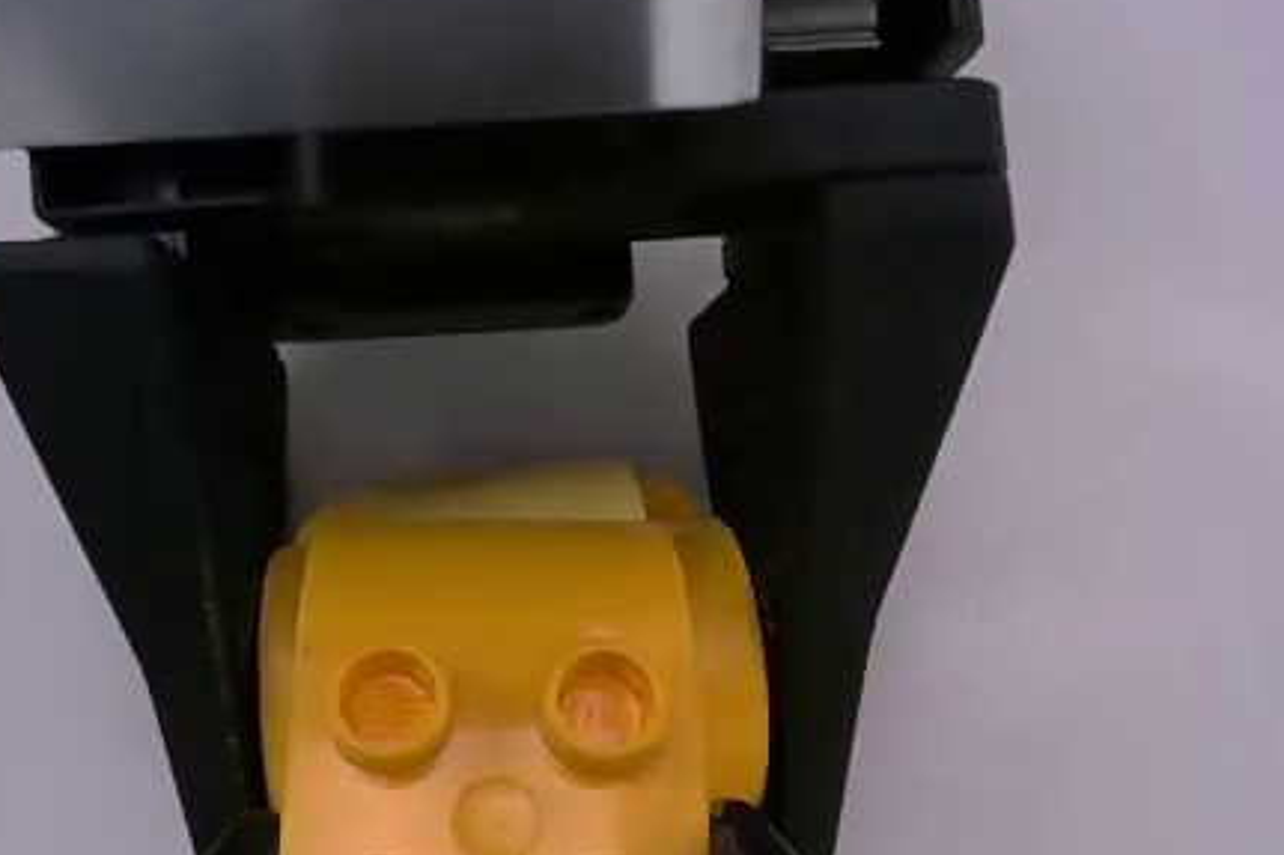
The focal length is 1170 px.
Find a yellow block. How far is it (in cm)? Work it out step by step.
Pixel: (519, 692)
Edges: (281, 807), (707, 807)
Size in pixels = 707 - 281 = 426 px
Actual size ≈ 3.2 cm
Depth = focal length · actual size / size in pixels = 1170 · 3.2 / 426 = 8.8 cm
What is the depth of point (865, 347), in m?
0.108
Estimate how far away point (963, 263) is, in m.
0.107
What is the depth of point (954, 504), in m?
0.176
